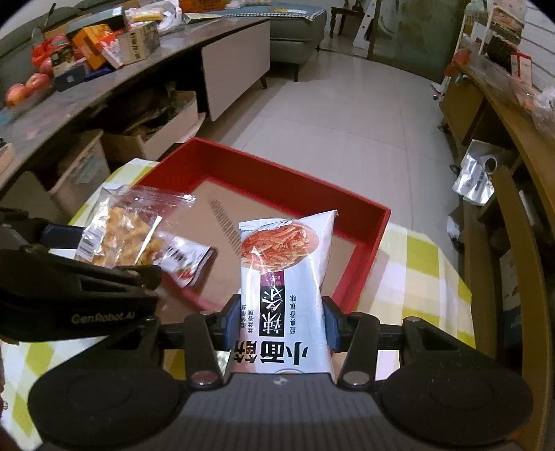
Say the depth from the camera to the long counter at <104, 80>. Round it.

Approx. 38 centimeters.

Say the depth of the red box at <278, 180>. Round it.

Approx. 31 centimeters.

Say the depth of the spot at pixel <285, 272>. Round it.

Approx. 13 centimeters.

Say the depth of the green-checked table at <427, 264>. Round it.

Approx. 30 centimeters.

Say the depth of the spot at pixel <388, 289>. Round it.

Approx. 28 centimeters.

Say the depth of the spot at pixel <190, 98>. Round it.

Approx. 63 centimeters.

